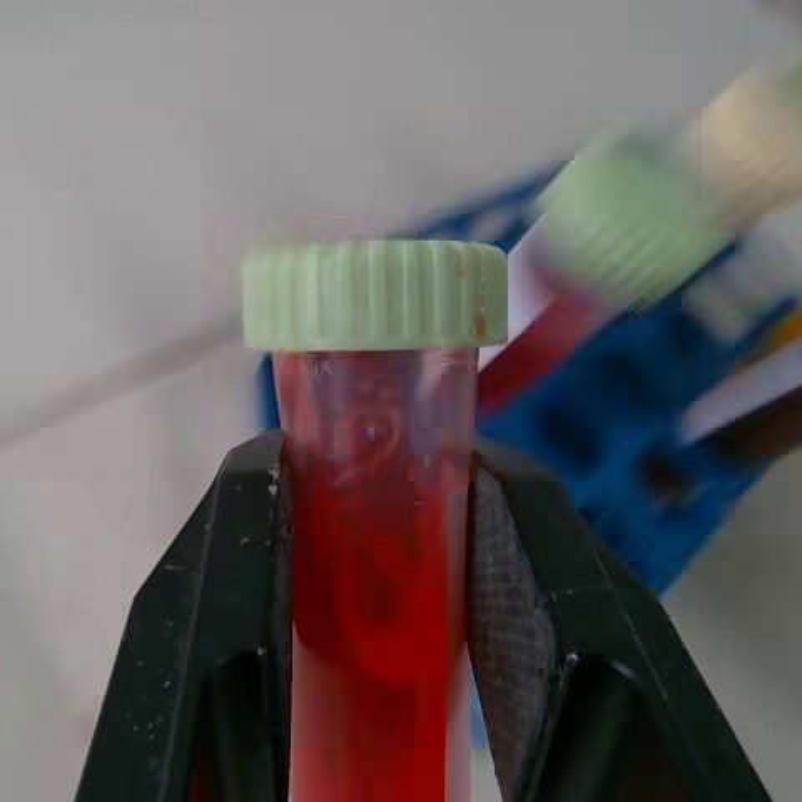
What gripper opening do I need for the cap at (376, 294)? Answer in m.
0.013 m
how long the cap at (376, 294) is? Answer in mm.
34 mm
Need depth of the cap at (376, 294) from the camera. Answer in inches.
3.0 in
